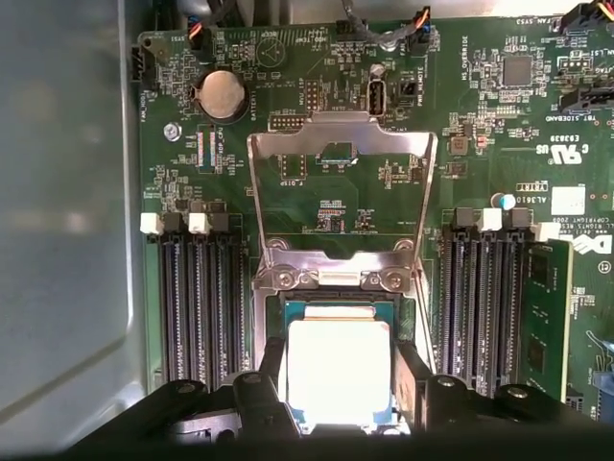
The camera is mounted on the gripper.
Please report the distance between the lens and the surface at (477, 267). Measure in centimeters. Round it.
16
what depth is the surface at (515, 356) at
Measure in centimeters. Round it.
16
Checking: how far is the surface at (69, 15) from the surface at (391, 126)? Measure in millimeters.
124
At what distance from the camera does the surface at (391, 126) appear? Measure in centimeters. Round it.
16
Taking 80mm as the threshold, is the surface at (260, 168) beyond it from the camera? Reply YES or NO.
YES.
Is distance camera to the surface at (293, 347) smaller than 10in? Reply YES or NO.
YES.
